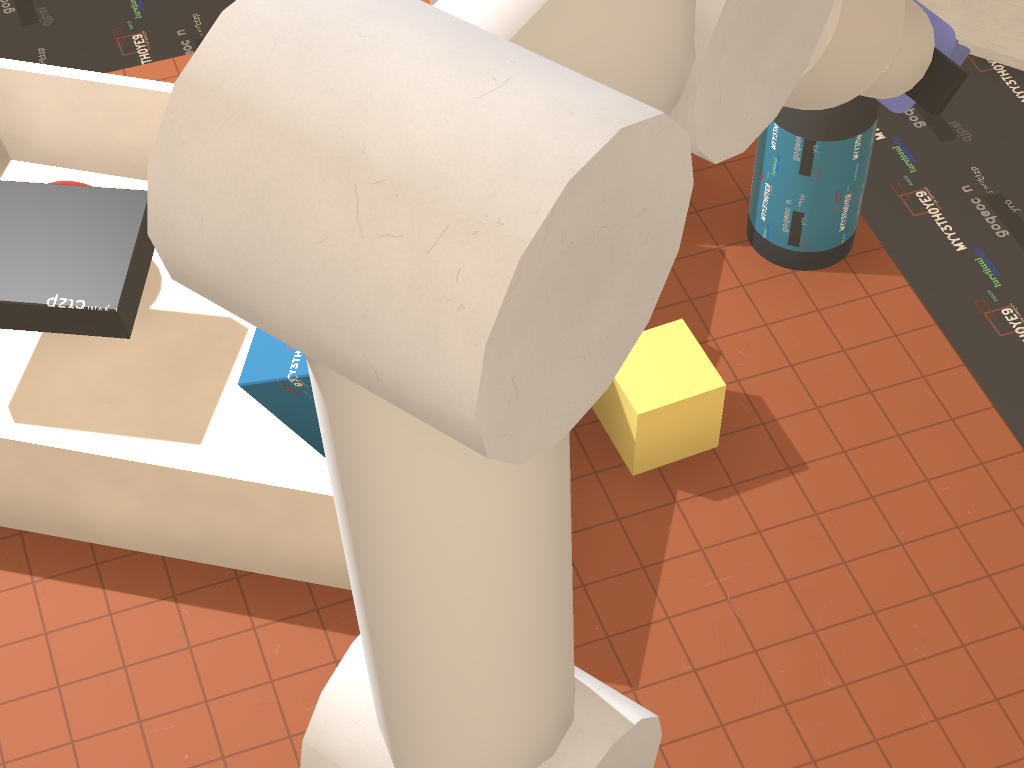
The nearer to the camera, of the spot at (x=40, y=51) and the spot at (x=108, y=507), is the spot at (x=108, y=507).
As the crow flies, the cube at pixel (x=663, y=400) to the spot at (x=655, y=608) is 0.103 metres.
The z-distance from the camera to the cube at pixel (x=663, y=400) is 0.943 metres.
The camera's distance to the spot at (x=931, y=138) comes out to 2.487 metres.
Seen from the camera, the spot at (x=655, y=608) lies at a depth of 0.921 metres.
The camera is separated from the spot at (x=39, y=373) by 1.015 metres.
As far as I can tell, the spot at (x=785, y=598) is 0.925 metres from the camera.
